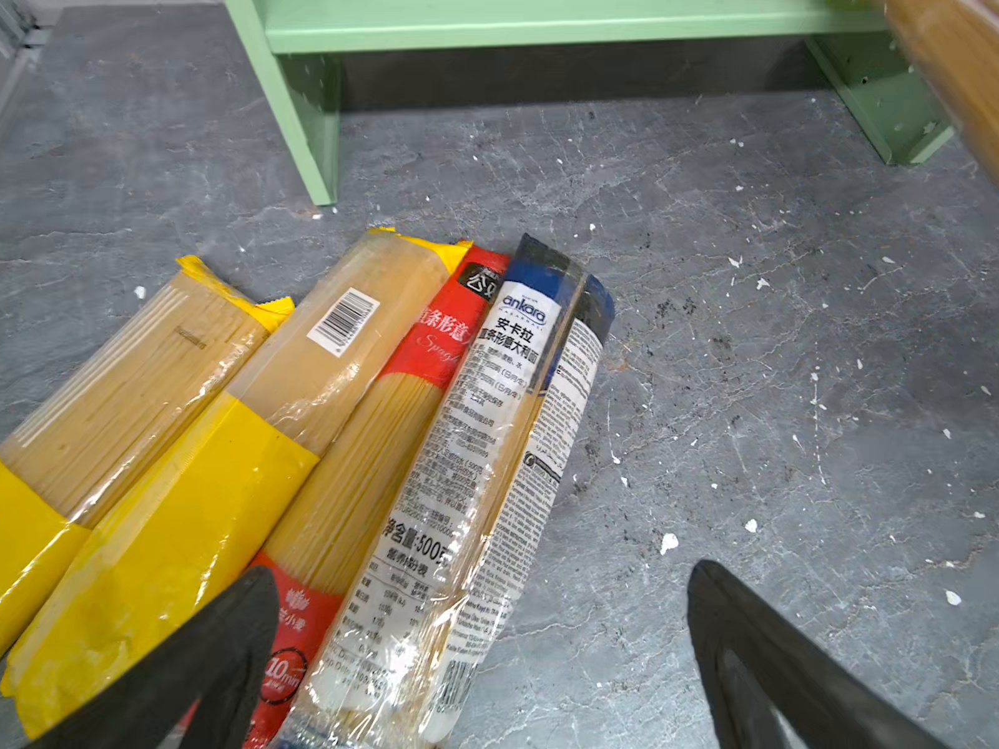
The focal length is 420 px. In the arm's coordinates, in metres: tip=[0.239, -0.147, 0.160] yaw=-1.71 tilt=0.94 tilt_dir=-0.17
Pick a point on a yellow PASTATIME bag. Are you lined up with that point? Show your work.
Yellow PASTATIME bag: pixel (12, 565)
Where the gripper would land, going straight down: (471, 592)
Error right in the image: about -0.222 m
Error up in the image: about 0.012 m
Image right, in the arm's axes = (cos(yaw), sin(yaw)) = (cos(-1.71), sin(-1.71)) = (-0.139, -0.990)
Image up, in the arm's axes = (-sin(yaw), cos(yaw)) = (0.990, -0.139)
Move = error right * image right + error up * image up = -0.222 * (-0.139, -0.990) + 0.012 * (0.990, -0.139) = (0.043, 0.218) m
New position = tip + move = (0.239, -0.147) + (0.043, 0.218) = (0.282, 0.071) m
Length of the move = sqrt(0.043^2 + 0.218^2) = 0.222 m
Lined up (within 0.02 m)? 0.222 >= 0.02, so no
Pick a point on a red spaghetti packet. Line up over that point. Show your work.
Red spaghetti packet: pixel (436, 341)
Where the gripper would land, going straight down: (471, 592)
Error right in the image: about -0.022 m
Error up in the image: about 0.125 m
Image right, in the arm's axes = (cos(yaw), sin(yaw)) = (cos(-1.71), sin(-1.71)) = (-0.139, -0.990)
Image up, in the arm's axes = (-sin(yaw), cos(yaw)) = (0.990, -0.139)
Move = error right * image right + error up * image up = -0.022 * (-0.139, -0.990) + 0.125 * (0.990, -0.139) = (0.127, 0.004) m
New position = tip + move = (0.239, -0.147) + (0.127, 0.004) = (0.366, -0.143) m
Length of the move = sqrt(0.127^2 + 0.004^2) = 0.127 m
Lined up already (within 0.02 m)? 0.127 >= 0.02, so no
